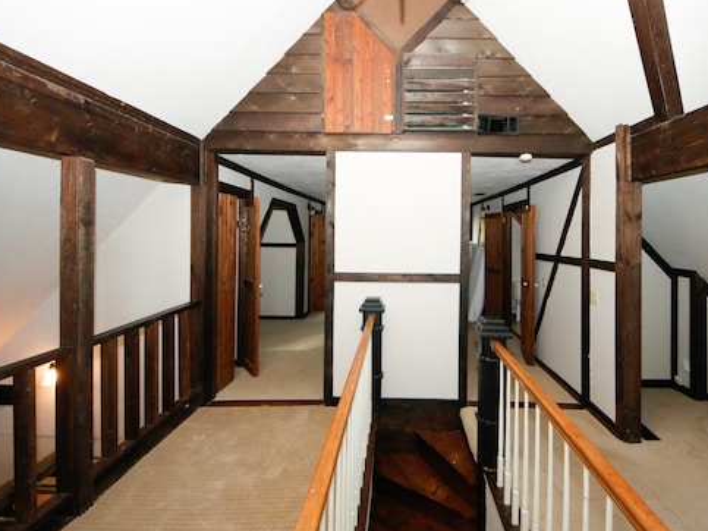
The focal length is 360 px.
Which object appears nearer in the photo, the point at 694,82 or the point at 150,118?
the point at 694,82

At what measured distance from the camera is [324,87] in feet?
10.5

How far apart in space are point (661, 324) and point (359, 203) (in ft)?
11.2

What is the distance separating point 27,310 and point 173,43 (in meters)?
2.77

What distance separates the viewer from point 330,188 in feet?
10.8

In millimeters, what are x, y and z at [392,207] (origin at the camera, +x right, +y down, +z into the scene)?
(368, -536, 3283)

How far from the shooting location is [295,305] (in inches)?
280

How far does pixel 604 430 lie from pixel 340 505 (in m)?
2.53

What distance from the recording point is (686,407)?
10.4 feet

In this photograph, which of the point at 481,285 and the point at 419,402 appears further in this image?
the point at 481,285

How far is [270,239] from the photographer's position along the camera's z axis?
281 inches

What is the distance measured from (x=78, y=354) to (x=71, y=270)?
1.54ft

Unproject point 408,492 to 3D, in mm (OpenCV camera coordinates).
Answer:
(417, 1679, 2672)

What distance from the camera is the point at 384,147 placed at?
3.23 meters

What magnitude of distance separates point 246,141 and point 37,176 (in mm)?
1463

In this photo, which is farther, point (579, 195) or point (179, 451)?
point (579, 195)

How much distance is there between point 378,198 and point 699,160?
2.23 m

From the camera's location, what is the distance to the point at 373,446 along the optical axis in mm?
2735

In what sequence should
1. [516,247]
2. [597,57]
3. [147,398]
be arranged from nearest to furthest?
1. [597,57]
2. [147,398]
3. [516,247]

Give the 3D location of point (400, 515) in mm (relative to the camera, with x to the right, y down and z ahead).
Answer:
(357, 1822, 2634)

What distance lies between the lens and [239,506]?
214 centimetres

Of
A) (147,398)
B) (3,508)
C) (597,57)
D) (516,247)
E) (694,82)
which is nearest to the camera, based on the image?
(694,82)

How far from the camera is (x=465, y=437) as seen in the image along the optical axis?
2853mm
